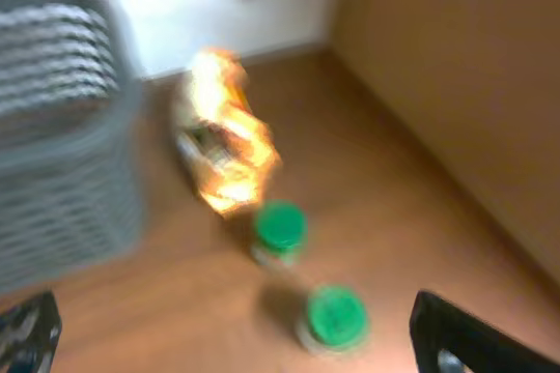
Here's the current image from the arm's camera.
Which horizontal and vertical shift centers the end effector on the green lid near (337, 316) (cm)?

Right by 10.8 cm, down by 21.5 cm

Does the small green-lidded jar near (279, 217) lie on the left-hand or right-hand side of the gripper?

Right

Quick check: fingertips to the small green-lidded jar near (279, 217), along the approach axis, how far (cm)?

31.0 cm

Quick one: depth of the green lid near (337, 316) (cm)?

37.1 cm

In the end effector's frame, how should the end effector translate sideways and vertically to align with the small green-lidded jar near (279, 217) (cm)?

Right by 5.1 cm, down by 14.8 cm

